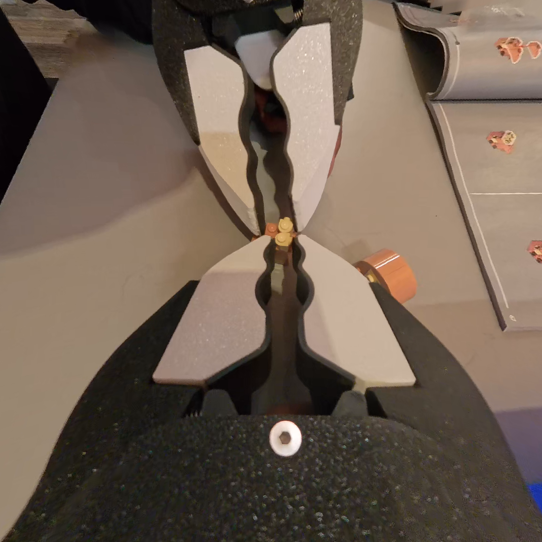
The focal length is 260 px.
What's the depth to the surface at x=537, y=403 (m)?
~0.138 m

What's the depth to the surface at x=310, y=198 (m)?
~0.134 m

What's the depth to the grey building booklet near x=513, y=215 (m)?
~0.172 m

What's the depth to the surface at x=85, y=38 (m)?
~0.246 m

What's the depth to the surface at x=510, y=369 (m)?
~0.144 m

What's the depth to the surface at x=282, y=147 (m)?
~0.200 m

